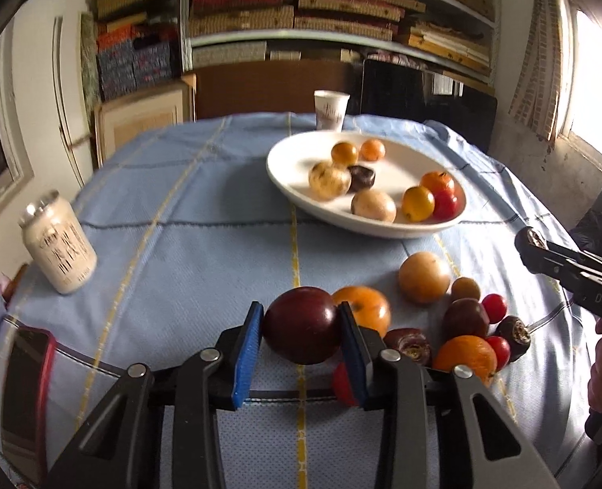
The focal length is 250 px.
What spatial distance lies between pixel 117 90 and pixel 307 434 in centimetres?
172.9

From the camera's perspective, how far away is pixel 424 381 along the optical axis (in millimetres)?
67

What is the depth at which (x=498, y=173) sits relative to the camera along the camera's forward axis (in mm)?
406

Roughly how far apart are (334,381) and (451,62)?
1.726m

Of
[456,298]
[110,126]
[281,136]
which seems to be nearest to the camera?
[456,298]

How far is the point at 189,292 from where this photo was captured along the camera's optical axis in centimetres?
18.3

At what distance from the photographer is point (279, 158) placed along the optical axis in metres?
0.300

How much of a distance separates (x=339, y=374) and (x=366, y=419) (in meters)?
0.038

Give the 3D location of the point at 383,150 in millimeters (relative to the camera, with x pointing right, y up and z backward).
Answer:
(128, 147, -351)

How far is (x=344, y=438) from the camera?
0.109 meters

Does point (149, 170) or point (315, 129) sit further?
point (315, 129)

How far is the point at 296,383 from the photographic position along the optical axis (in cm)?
13.7

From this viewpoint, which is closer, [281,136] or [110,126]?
[281,136]

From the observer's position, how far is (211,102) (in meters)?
1.068

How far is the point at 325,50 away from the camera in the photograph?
1045 mm

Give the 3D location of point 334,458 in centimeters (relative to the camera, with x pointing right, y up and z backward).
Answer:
(1.9, -12.1, -9.9)

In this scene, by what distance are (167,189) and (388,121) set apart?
1.843 feet

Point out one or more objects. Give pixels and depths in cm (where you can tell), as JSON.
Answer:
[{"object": "plum", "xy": [302, 331], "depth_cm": 10.5}, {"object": "bowl", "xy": [287, 185]}]
